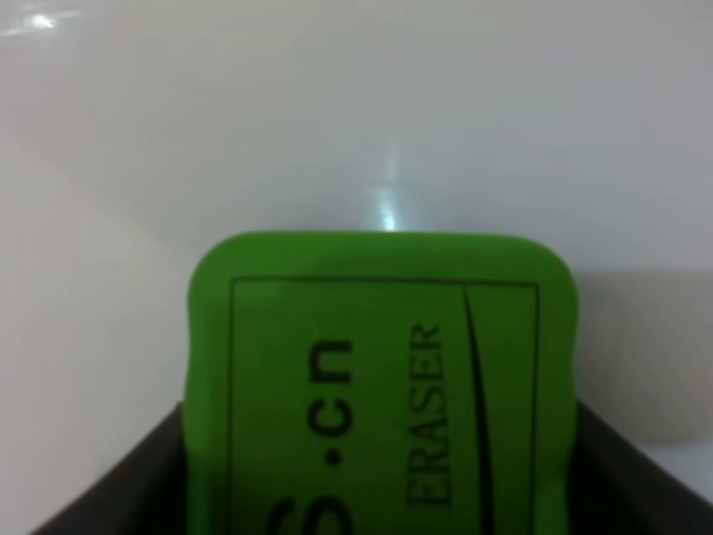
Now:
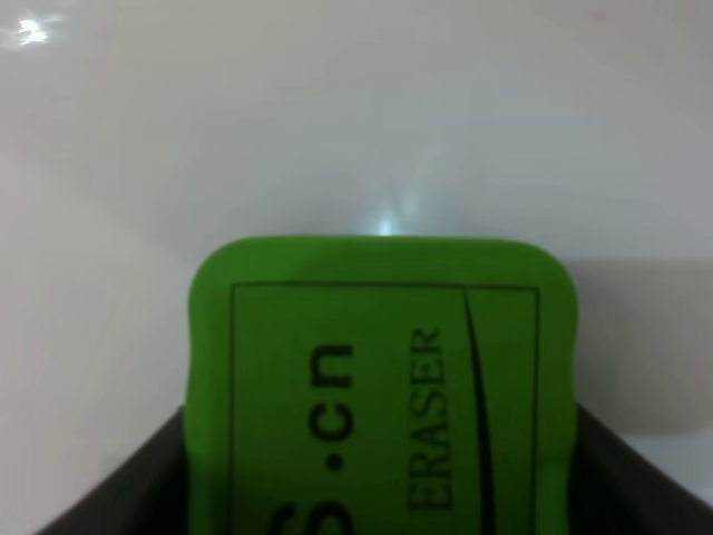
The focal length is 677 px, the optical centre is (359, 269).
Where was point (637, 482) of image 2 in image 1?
on the gripper
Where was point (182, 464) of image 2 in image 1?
on the gripper
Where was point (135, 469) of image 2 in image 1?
on the gripper
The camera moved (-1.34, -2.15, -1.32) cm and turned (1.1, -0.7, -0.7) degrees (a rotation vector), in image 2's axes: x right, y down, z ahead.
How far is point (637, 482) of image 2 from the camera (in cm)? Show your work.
In image 1: it moves with the camera, so can't triangulate
Depth by eye ≈ 8.9 cm
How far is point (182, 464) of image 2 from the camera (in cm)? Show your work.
In image 1: it moves with the camera, so can't triangulate
Depth by eye ≈ 9.4 cm
